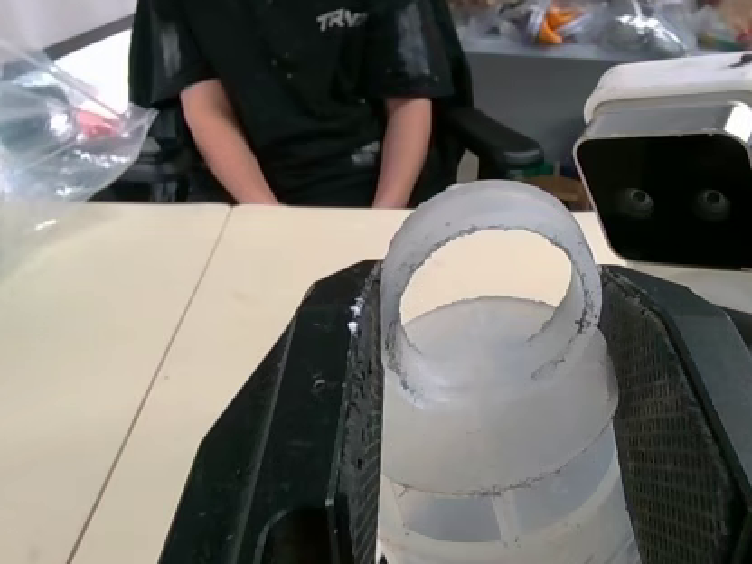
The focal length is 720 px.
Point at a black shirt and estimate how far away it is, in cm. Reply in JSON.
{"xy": [317, 33], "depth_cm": 102.3}
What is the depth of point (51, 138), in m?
0.563
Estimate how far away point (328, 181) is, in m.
1.077
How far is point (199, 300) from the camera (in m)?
0.505
